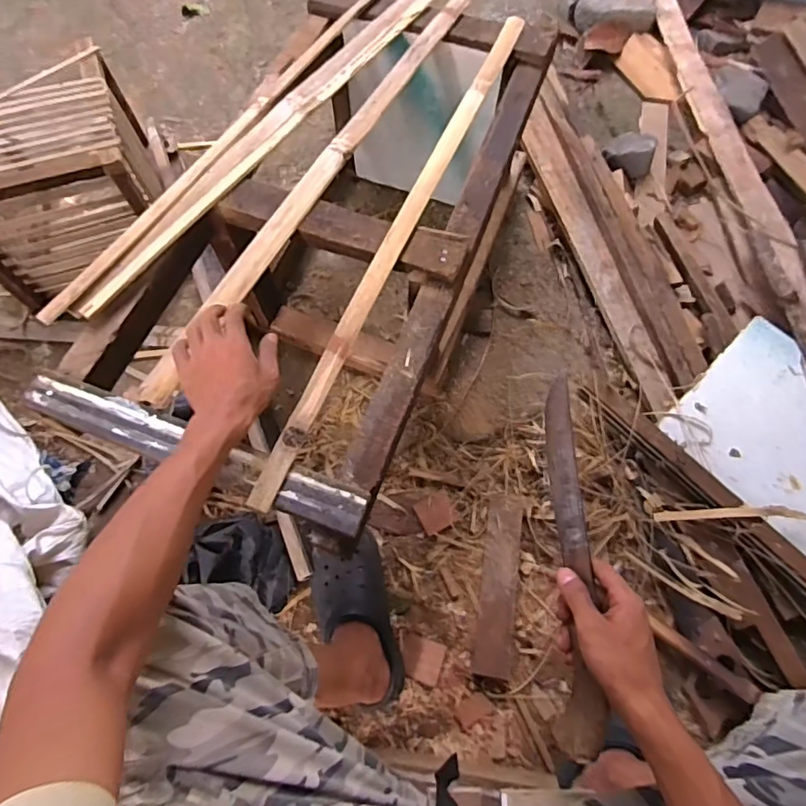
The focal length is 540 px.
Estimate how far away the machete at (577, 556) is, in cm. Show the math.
Endpoints: (565, 377), (581, 764)
Actual size ≈ 38.2 cm
Size in pixels = √((581 − 565)² + (764 − 377)²) = 387 px
Depth = focal length × actual size / size in pixels = 540 × 38.2 / 387 = 53.3 cm
